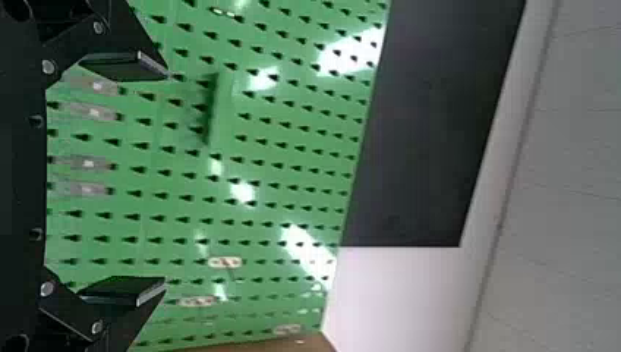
Prompt: What's the camera's distance to pixel (585, 97)? Report lengths in m.
Response: Roughly 1.134 metres.

Prompt: Tell me how far into the scene pixel (413, 209) sits, measured from the camera. Report lengths in m.
Response: Around 1.093 metres.

Prompt: Does pixel (507, 87) fall at a range of less than 0.7 metres from the camera? Reply YES or NO.
Response: NO.

Prompt: please estimate depth for pixel (132, 253)
Report lengths in m.
Response: I'd estimate 0.666 metres.

Prompt: Which of the two, pixel (574, 141) or pixel (240, 232), is further from the camera?
Response: Farther: pixel (574, 141)

Prompt: Pixel (246, 109) from pixel (507, 87), distance? Report lengths in m.
Response: Just about 1.048 metres.

